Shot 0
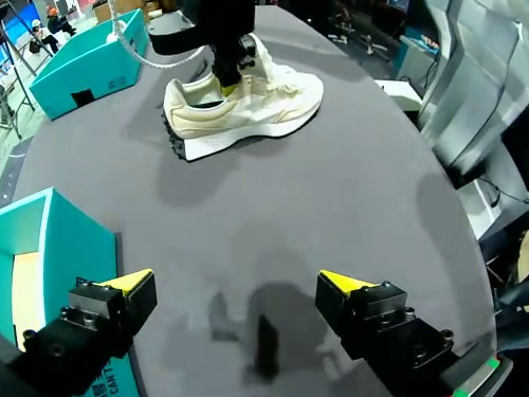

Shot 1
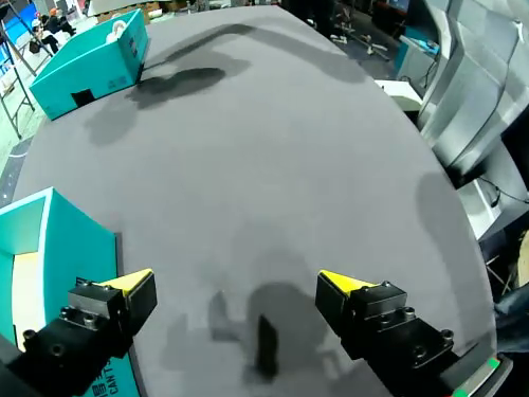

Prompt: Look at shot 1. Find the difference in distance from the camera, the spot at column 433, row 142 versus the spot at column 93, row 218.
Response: By about 13.3in.

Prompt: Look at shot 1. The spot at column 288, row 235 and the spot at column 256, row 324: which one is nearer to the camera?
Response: The spot at column 256, row 324 is nearer.

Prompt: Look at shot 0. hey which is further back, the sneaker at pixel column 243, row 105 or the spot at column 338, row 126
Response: The spot at column 338, row 126 is deeper.

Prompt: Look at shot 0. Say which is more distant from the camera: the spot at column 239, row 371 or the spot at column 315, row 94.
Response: I think the spot at column 315, row 94.

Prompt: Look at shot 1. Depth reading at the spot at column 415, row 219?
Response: The depth is 12.1in.

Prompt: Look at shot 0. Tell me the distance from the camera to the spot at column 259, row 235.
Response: Somewhere near 11.3in.

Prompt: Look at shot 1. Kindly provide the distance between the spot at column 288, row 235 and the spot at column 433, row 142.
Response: The distance is about 27.9in.

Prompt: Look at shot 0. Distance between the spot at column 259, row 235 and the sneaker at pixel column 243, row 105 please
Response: Approximately 7.0in.

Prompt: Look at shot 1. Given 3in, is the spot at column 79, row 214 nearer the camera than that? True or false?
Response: false

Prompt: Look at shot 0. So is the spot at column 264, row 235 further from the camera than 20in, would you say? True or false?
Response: false

